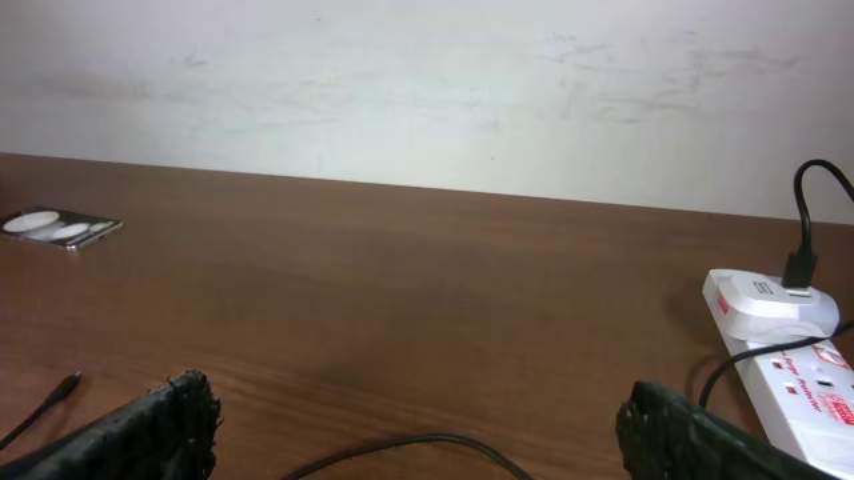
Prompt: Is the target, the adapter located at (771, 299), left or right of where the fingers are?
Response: Right

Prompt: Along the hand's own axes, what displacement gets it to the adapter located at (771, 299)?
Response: 247 mm to the right / 95 mm down / 190 mm forward

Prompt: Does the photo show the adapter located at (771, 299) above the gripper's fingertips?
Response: Yes

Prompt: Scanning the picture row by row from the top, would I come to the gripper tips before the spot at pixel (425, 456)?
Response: Yes

